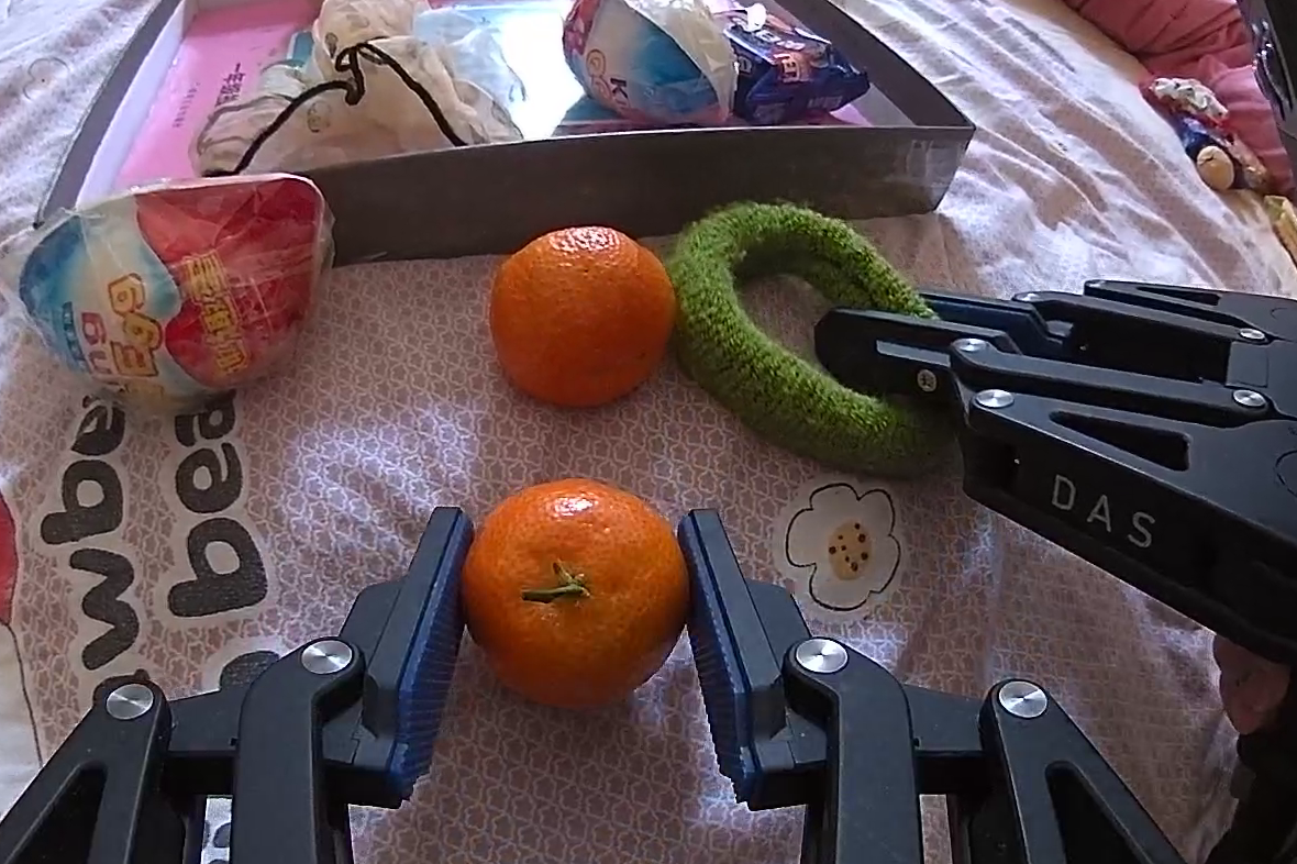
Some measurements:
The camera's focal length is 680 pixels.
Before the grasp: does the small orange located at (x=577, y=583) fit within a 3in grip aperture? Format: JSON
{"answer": true}

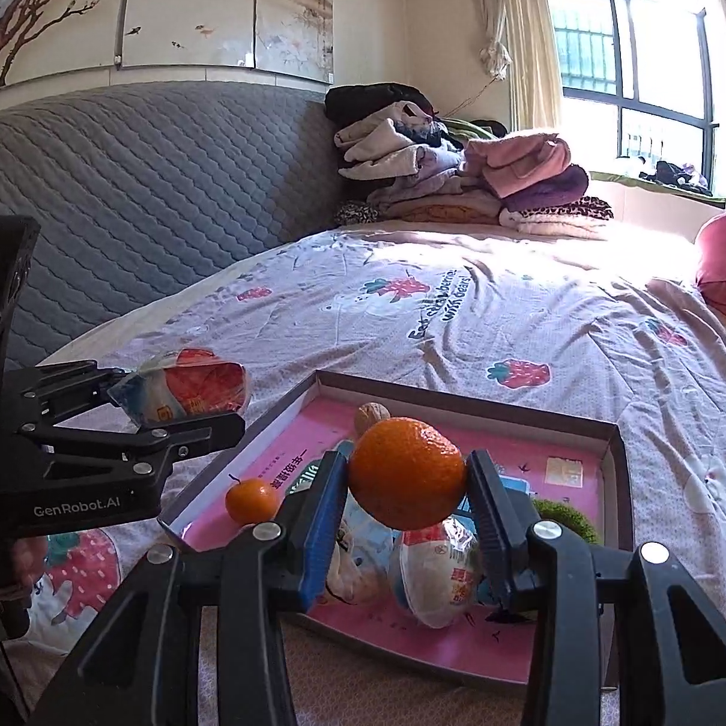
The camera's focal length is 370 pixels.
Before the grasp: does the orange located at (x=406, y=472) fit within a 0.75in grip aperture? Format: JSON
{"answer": false}

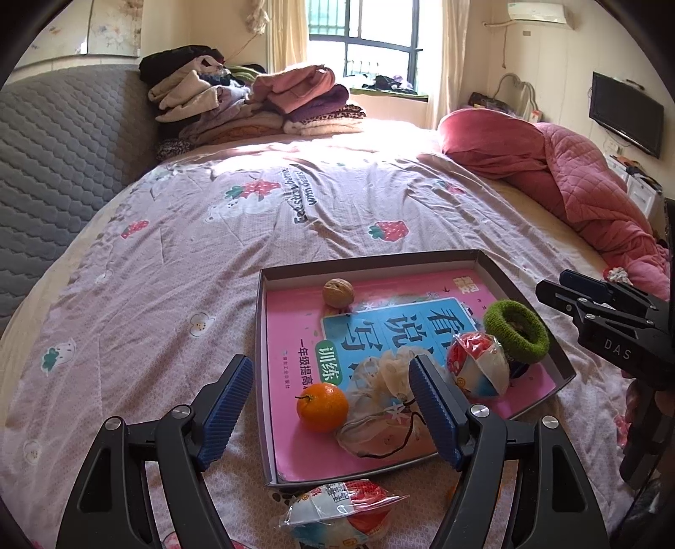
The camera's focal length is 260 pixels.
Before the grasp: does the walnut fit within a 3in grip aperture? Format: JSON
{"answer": true}

